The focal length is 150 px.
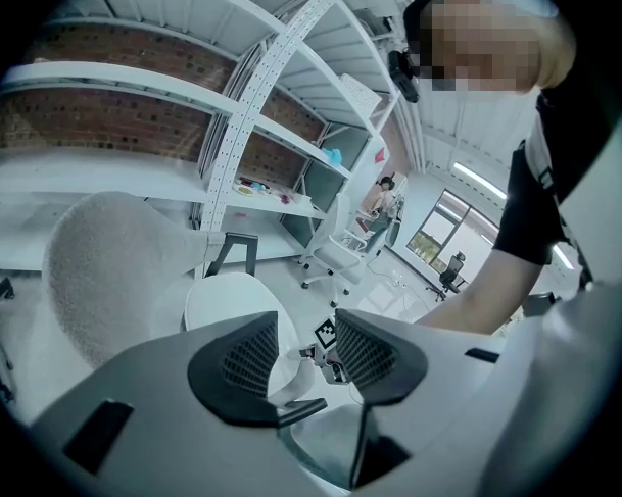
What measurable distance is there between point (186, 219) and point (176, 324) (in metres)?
0.815

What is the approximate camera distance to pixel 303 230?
5.248 ft

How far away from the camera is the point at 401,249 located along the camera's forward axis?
14.753ft

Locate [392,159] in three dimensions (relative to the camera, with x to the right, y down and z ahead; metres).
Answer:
(1.812, -1.933, 2.848)

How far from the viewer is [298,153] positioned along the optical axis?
55.42 inches

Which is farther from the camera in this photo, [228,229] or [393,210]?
[393,210]

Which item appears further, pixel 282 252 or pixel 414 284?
pixel 414 284

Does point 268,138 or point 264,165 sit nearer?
point 268,138

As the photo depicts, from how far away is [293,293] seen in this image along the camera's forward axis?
125.7cm

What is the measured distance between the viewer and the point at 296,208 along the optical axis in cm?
108.5

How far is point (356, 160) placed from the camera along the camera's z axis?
1174 millimetres

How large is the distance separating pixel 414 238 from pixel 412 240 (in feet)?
0.298

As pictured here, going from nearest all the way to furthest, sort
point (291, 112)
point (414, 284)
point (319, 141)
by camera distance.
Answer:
point (291, 112), point (319, 141), point (414, 284)

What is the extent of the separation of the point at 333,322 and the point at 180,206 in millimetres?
1458

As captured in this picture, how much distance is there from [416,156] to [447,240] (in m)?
2.611

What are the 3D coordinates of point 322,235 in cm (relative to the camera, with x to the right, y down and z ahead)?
(10.9, -12.9, 148.2)

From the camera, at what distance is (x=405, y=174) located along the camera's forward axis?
3803mm

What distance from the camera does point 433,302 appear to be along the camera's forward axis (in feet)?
9.404

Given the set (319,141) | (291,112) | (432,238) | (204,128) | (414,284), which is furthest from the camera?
(432,238)

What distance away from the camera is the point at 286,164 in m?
1.467

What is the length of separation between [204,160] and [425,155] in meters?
4.937

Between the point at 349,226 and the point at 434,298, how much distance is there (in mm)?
3115

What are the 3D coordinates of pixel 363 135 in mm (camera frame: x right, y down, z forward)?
(471, -1004, 1132)
